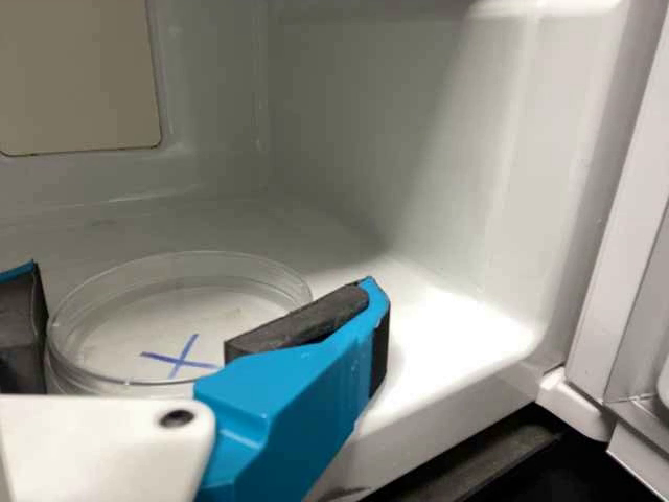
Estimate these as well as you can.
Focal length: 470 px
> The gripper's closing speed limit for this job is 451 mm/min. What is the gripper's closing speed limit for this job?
The gripper's closing speed limit is 451 mm/min.
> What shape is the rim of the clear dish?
round
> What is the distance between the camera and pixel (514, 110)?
about 18.2cm
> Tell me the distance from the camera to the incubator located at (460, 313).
about 21.5cm
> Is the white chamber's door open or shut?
open
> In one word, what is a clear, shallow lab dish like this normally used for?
culturing
